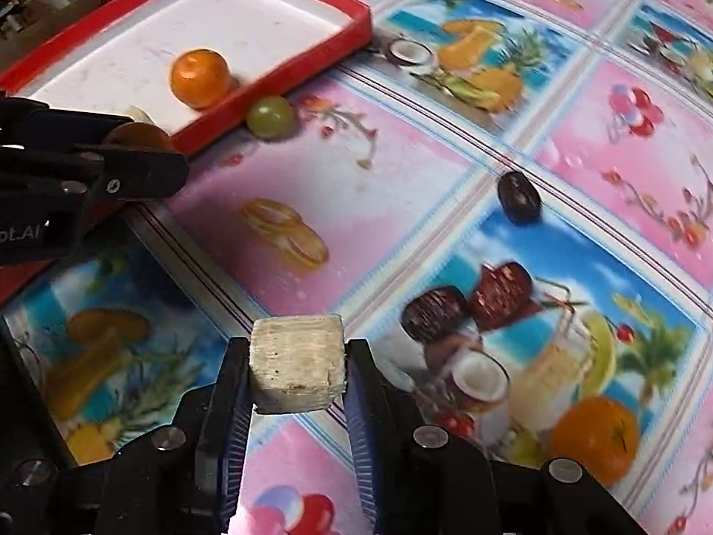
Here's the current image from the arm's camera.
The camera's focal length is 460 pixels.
Suppose the pale sugarcane chunk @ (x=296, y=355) gets towed away from the orange @ (x=596, y=432). Which side of the pale sugarcane chunk is at the front, right or left?
Answer:
Left
Viewed upside down, would the pale sugarcane chunk look higher in the photo than the green fruit @ (x=272, y=119)?
Answer:
Yes
If I poke the right side of the orange @ (x=596, y=432), as seen in the image, does it move closer to the pale sugarcane chunk?
Answer:
Yes
If the green fruit @ (x=272, y=119) and the pale sugarcane chunk were towed in a line straight toward the camera, would the green fruit @ (x=272, y=119) be in front?
Answer:
No
Suppose a depth sensor's output is colored so far things are bright and near things are dark. Which of the green fruit @ (x=272, y=119) or the pale sugarcane chunk shows up brighter?
Answer:
The green fruit
